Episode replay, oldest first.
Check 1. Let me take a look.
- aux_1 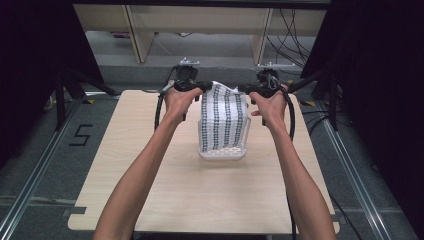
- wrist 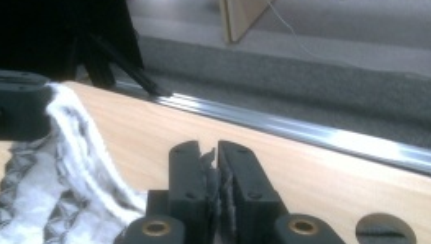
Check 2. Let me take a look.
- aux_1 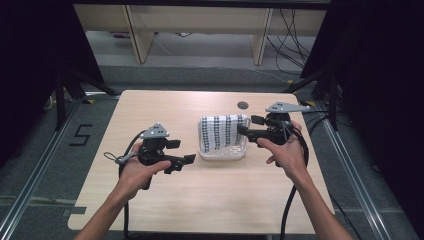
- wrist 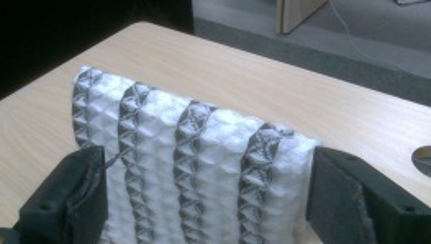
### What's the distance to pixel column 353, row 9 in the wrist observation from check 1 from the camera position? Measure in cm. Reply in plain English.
Measured from the camera, pixel column 353, row 9 in the wrist observation from check 1 is 183cm away.

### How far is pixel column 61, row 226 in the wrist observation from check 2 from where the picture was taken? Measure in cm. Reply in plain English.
The distance between the lens and pixel column 61, row 226 in the wrist observation from check 2 is 6cm.

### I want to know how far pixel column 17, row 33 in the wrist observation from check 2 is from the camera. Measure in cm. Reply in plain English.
Relative to the camera, pixel column 17, row 33 in the wrist observation from check 2 sits at a depth of 112cm.

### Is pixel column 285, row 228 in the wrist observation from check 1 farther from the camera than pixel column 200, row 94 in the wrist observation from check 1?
Nope

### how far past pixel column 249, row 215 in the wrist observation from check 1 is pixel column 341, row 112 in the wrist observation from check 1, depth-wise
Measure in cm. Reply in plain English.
The front-to-back separation from pixel column 249, row 215 in the wrist observation from check 1 back to pixel column 341, row 112 in the wrist observation from check 1 is 127cm.

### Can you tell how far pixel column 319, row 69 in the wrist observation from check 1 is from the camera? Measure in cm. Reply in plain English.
The camera sees pixel column 319, row 69 in the wrist observation from check 1 at a depth of 153cm.

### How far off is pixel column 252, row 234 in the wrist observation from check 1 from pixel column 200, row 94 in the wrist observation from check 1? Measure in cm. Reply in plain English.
The segment joining pixel column 200, row 94 in the wrist observation from check 1 and pixel column 252, row 234 in the wrist observation from check 1 has a length of 148cm.

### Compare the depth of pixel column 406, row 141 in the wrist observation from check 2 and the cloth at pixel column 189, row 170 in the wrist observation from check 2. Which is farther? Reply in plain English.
Out of pixel column 406, row 141 in the wrist observation from check 2 and the cloth at pixel column 189, row 170 in the wrist observation from check 2, the one further from the camera is pixel column 406, row 141 in the wrist observation from check 2.

